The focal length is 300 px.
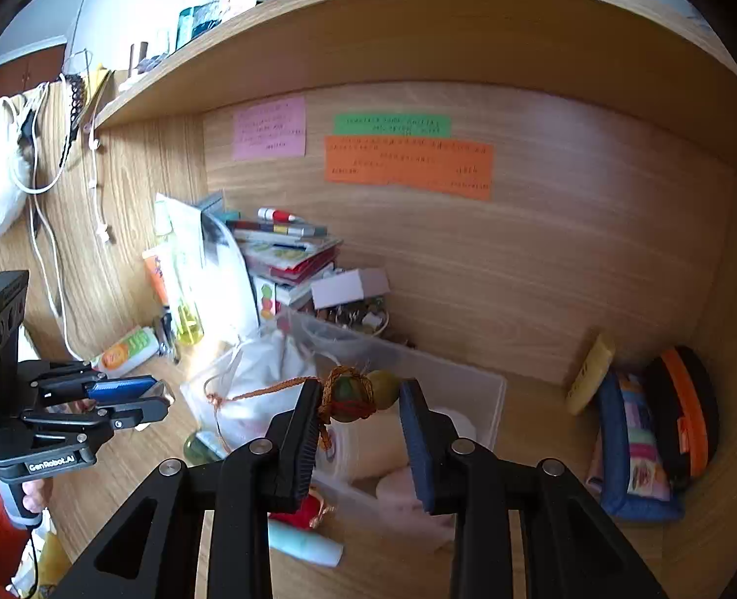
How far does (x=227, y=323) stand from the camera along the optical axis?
396mm

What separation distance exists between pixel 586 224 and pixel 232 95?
1.499 ft

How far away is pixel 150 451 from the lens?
0.772ft

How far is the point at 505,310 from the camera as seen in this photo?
0.343 meters

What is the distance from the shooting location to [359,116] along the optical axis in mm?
318

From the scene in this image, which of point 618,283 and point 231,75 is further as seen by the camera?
point 618,283

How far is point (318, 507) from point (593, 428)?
325 mm

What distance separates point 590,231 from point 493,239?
116 millimetres

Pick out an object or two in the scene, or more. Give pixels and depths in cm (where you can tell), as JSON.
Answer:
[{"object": "bin", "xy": [486, 381], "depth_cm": 26.4}, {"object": "greenish ball", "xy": [384, 387], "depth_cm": 12.1}, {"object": "cord", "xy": [264, 389]}, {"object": "blue case", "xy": [629, 430]}, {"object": "shelf", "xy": [313, 38]}, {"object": "yellow tube", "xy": [589, 374], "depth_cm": 26.9}]

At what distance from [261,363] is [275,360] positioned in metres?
0.013

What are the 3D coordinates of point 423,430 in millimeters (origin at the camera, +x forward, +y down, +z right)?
(83, 38, 17)

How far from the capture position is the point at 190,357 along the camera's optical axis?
37.9 centimetres

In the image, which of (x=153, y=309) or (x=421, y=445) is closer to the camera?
(x=421, y=445)

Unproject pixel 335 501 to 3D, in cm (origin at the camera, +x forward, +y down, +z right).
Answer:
(18.7, 14.9, -2.4)

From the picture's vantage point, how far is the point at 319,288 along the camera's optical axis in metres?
0.365

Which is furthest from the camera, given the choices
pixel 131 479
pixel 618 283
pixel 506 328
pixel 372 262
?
pixel 372 262

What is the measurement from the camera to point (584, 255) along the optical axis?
27.1 cm

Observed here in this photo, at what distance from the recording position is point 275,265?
12.77 inches
